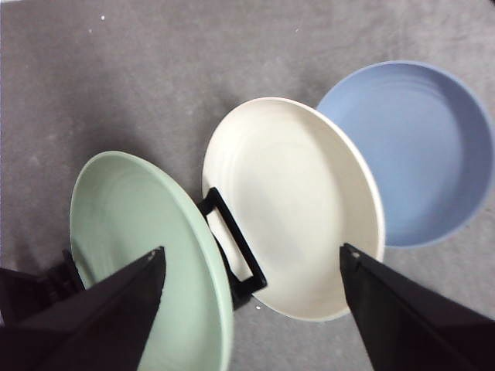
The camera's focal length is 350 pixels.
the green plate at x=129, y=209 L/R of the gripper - left
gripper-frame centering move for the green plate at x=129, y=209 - left: 102 mm and down: 48 mm
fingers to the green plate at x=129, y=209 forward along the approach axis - 159 mm
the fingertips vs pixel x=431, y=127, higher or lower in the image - lower
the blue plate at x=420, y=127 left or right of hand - right
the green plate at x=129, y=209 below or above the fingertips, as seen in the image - above
